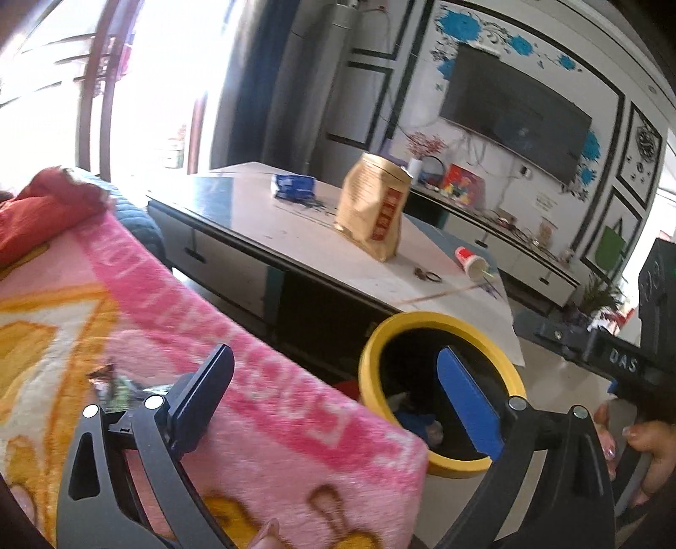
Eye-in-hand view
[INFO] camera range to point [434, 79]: 1546 mm
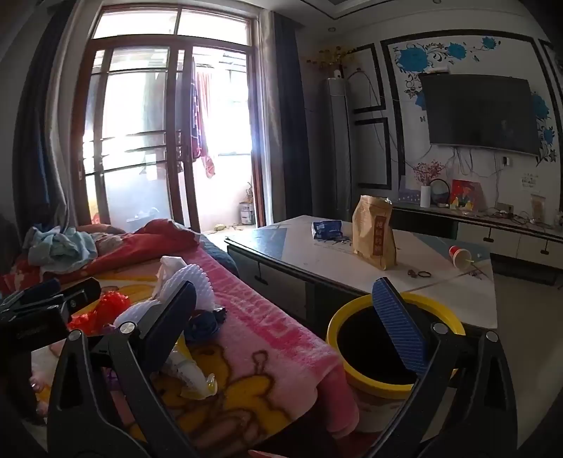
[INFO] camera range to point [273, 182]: 1973 mm
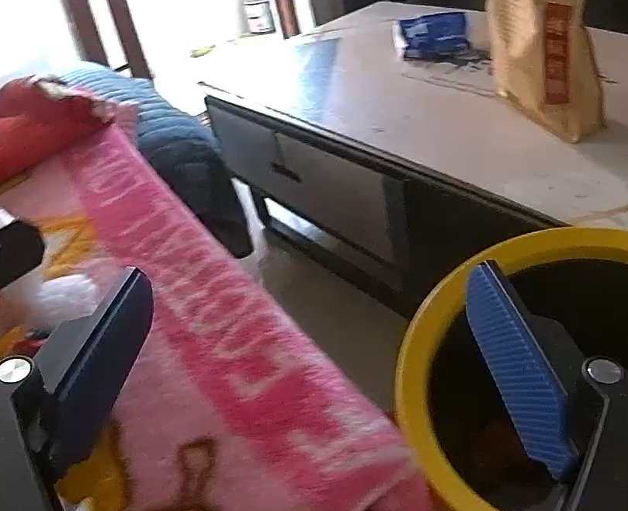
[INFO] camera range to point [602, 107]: 578 mm
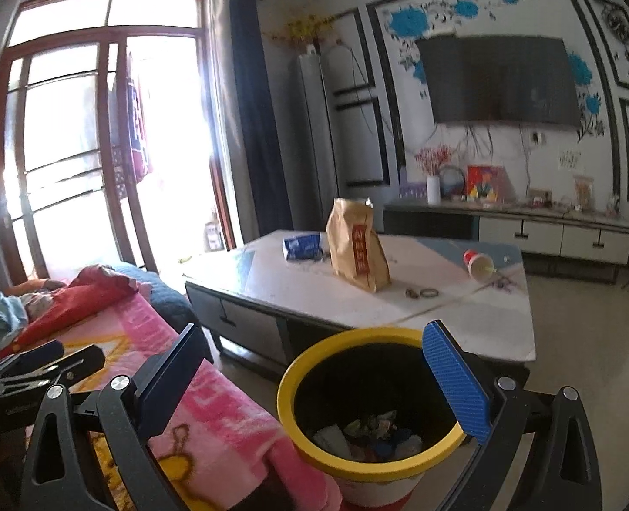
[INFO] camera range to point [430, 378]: 372 mm
